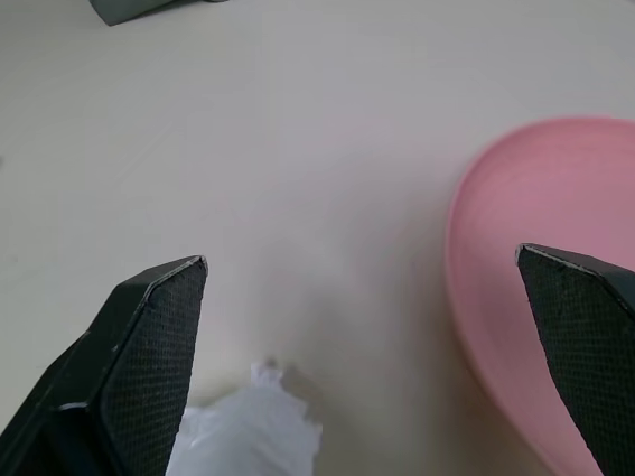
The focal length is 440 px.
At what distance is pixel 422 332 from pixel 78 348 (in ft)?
0.45

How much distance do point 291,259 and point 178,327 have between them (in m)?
0.11

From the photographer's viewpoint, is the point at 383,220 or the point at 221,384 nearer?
the point at 221,384

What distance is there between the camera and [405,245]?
199 mm

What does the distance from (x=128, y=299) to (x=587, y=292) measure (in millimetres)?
77

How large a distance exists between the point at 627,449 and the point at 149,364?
0.244 feet

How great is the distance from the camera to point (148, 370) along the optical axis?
6.9 cm

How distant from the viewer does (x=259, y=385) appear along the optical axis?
0.16 m

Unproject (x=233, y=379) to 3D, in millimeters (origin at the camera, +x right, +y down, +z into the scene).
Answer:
(-30, 51, 158)

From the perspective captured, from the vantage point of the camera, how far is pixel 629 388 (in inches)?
2.57

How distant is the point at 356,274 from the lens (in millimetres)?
190

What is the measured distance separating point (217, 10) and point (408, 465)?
0.952ft

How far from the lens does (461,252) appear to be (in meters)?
0.19

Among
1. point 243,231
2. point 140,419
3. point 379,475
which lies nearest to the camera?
point 140,419

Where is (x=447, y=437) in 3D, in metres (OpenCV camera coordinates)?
(0.045, 0.069, 0.150)

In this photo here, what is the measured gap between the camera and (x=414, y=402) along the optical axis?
0.16 m

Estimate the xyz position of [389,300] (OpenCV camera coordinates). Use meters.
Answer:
(0.030, 0.026, 0.183)

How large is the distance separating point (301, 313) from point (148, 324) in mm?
111

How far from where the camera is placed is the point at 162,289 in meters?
0.08

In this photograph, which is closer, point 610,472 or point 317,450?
point 610,472

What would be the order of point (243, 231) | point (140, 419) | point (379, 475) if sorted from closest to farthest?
point (140, 419) < point (379, 475) < point (243, 231)

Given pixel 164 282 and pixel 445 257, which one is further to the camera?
pixel 445 257

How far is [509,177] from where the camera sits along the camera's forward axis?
0.22 metres
